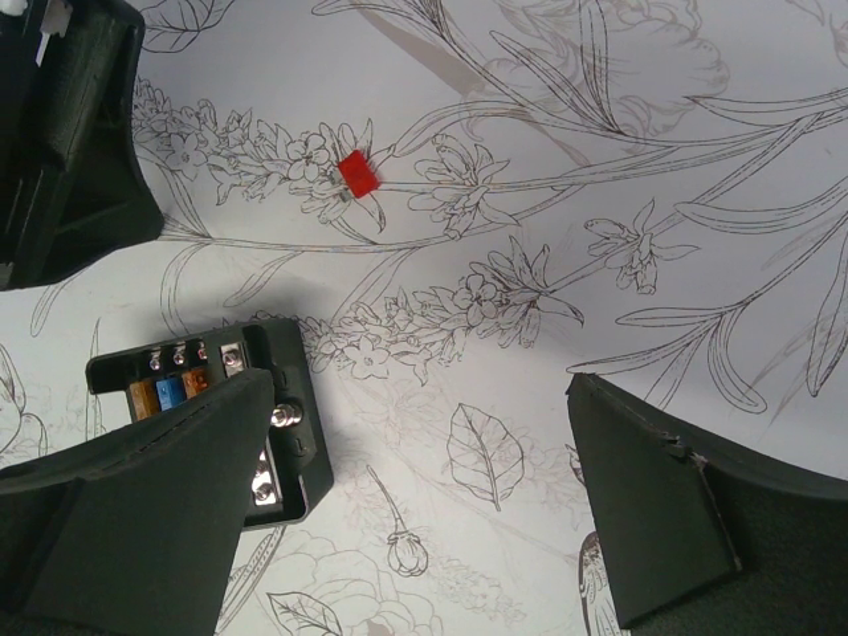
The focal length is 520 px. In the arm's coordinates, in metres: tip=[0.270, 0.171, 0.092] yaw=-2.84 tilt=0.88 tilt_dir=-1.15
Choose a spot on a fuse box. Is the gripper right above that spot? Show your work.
Fuse box: pixel (285, 384)
Going straight down, the gripper lands at: (444, 360)
Gap right in the picture ≈ -0.069 m
Gap up in the picture ≈ -0.010 m
Picture right, in the arm's axes = (cos(yaw), sin(yaw)) = (cos(-2.84), sin(-2.84)) = (-0.955, -0.297)
Picture up, in the arm's axes = (-sin(yaw), cos(yaw)) = (0.297, -0.955)
Move = gap right · picture right + gap up · picture up = -0.069 · (-0.955, -0.297) + (-0.010) · (0.297, -0.955) = (0.063, 0.030) m
New position = tip + move = (0.270, 0.171) + (0.063, 0.030) = (0.333, 0.201) m
Length of the move = √(0.063² + 0.030²) = 0.070 m
Lined up (within 0.02 m)? 0.070 ≥ 0.02, so no
